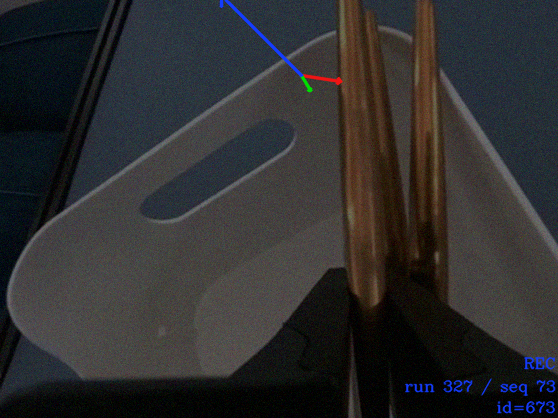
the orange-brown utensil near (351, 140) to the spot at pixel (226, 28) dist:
20.4 cm
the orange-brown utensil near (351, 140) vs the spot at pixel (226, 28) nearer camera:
the orange-brown utensil near (351, 140)
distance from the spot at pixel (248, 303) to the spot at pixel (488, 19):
16.2 cm
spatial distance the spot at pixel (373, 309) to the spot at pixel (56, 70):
51.9 cm
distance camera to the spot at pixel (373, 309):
8.5 cm
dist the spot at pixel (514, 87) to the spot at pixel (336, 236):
9.5 cm
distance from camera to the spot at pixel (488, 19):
18.7 cm
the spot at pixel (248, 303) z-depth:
19.6 cm
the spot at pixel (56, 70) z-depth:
50.5 cm
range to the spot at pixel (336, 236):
18.6 cm
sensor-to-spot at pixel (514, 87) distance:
17.3 cm
